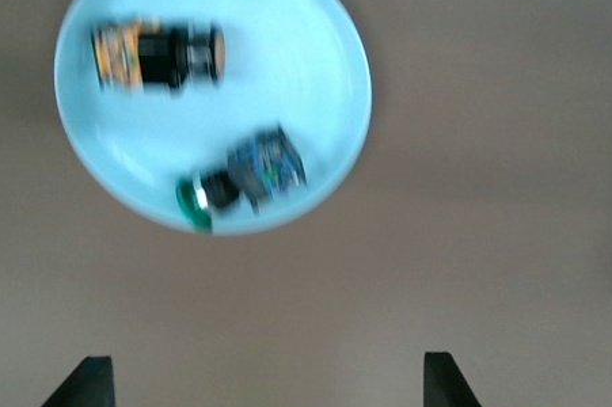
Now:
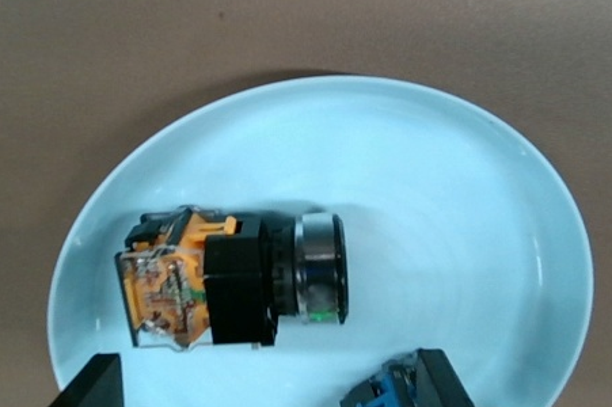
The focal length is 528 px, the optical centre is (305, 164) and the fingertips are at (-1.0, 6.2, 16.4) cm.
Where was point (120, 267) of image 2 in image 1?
[93, 40]
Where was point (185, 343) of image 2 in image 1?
[128, 89]
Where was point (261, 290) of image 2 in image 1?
[169, 61]
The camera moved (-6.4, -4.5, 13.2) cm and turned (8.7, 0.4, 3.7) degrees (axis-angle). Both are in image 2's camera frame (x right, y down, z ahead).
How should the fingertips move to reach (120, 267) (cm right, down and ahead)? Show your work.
In image 1: (93, 40)
Lens distortion: small
With the camera's turn undone = (93, 40) rotated by (-8.7, -0.4, -3.7) degrees = (88, 136)
Parallax in y = 136 − 267 = -131 px
Pixels from centre = 136 − 164 = -28 px
Depth = (focal length × move down − pixels from centre × move ahead) ÷ parallax = (528 × (-4.5) − (-28) × 13.2) ÷ (-131) = (-2376 − (-369.6)) ÷ (-131) = -2006.4 ÷ (-131) = 15.3 cm
Right of the camera = (x − centre x) × depth ÷ focal length = (120 − 305) × 15.3 ÷ 528 = -5.4 cm
Down from the camera = (y − centre y) × depth ÷ focal length = (267 − 164) × 15.3 ÷ 528 = 3.0 cm
From the fingertips = (right, down, depth) − fingertips = (-5.4, 3.0, 15.3) − (-1.0, 6.2, 16.4) = (-4.4, -3.2, -1.1) cm
Between the fingers? no
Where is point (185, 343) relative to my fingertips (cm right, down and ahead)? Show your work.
In image 1: (128, 89)
Lens distortion: small
With the camera's turn undone = (128, 89) rotated by (-8.7, -0.4, -3.7) degrees = (124, 181)
Parallax in y = 181 − 343 = -162 px
Pixels from centre = 181 − 164 = 17 px
Depth = (focal length × move down − pixels from centre × move ahead) ÷ parallax = (528 × (-4.5) − 17 × 13.2) ÷ (-162) = (-2376 − 224.4) ÷ (-162) = -2600.4 ÷ (-162) = 16.1 cm
Right of the camera = (x − centre x) × depth ÷ focal length = (185 − 305) × 16.1 ÷ 528 = -3.7 cm
Down from the camera = (y − centre y) × depth ÷ focal length = (343 − 164) × 16.1 ÷ 528 = 5.5 cm
From the fingertips = (right, down, depth) − fingertips = (-3.7, 5.5, 16.1) − (-1.0, 6.2, 16.4) = (-2.7, -0.7, -0.3) cm
Between the fingers? maybe
